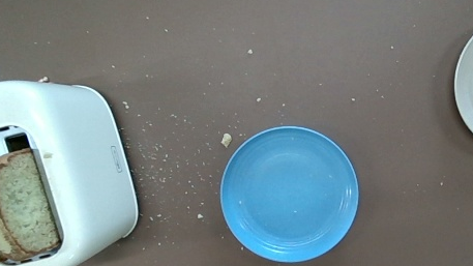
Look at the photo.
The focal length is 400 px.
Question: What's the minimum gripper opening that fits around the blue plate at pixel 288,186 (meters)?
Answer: 0.195 meters.

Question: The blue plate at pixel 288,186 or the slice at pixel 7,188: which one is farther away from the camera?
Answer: The blue plate.

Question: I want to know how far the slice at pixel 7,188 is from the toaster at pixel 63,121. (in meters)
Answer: 0.096 meters.

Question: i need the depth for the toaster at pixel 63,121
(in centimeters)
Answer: 45.1 centimeters.

